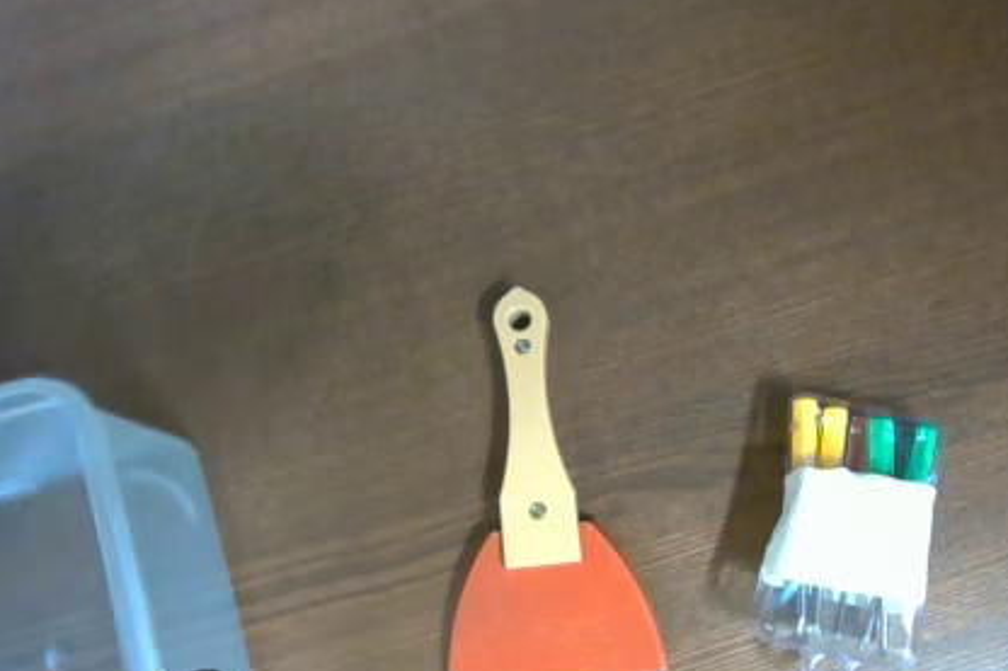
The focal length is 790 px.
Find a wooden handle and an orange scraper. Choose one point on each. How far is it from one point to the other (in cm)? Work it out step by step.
Wooden handle: at (539, 519), depth ≈ 35.3 cm
Orange scraper: at (556, 621), depth ≈ 35.2 cm
Difference across the image ≈ 4.6 cm
Depth difference = 35.3 − 35.2 = 0.1 cm
Straight-line distance = √(difference across the image² + depth difference²) = √(4.6² + 0.1²) = 4.6 cm
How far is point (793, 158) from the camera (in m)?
0.40
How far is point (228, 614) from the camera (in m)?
0.35
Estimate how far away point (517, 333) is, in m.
0.37
